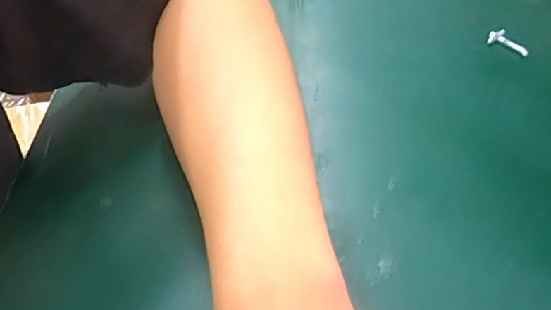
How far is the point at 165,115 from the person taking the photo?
0.252 metres

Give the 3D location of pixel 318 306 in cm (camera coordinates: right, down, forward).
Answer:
(1.7, 5.9, 17.2)

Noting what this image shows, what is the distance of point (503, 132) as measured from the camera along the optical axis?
0.920 feet

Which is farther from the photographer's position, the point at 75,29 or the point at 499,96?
the point at 499,96

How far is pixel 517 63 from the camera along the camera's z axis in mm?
316

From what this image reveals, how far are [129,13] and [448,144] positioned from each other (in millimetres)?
213

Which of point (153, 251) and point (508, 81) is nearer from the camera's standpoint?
point (153, 251)

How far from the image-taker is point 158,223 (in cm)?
25.3

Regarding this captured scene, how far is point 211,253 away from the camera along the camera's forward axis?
196 mm

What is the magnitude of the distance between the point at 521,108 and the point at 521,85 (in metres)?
0.025

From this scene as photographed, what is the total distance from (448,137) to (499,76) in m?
0.066

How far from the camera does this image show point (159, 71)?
256 millimetres

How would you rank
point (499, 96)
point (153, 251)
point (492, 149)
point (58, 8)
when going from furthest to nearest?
point (499, 96) > point (492, 149) > point (153, 251) > point (58, 8)

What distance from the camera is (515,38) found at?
0.324 metres

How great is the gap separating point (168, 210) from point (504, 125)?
22.0 cm

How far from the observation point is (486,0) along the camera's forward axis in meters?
0.370

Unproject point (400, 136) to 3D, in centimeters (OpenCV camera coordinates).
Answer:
(8.9, -1.3, 31.0)

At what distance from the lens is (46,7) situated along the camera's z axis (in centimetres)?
20.7

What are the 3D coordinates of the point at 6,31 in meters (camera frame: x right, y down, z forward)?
(-0.131, -0.060, 0.212)

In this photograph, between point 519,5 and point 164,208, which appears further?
point 519,5

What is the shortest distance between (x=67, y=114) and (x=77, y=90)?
2.2cm

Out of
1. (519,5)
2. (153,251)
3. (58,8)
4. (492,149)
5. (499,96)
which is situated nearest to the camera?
(58,8)
